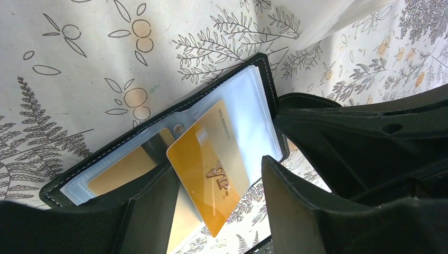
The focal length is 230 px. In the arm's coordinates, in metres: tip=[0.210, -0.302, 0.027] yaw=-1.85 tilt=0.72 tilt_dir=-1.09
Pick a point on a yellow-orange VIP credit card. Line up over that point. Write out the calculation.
Yellow-orange VIP credit card: pixel (211, 159)
Going straight down, the gripper lands at: (219, 156)
Error right in the image ~ -0.008 m
Error up in the image ~ 0.001 m
Image right, in the arm's axes = (cos(yaw), sin(yaw)) = (cos(-1.85), sin(-1.85)) = (-0.276, -0.961)
Image up, in the arm's axes = (-sin(yaw), cos(yaw)) = (0.961, -0.276)
Move = error right * image right + error up * image up = -0.008 * (-0.276, -0.961) + 0.001 * (0.961, -0.276) = (0.003, 0.007) m
New position = tip + move = (0.210, -0.302) + (0.003, 0.007) = (0.213, -0.295) m
Length of the move = sqrt(0.003**2 + 0.007**2) = 0.008 m
Lined up to begin with (within 0.02 m)? 0.008 < 0.02, so yes
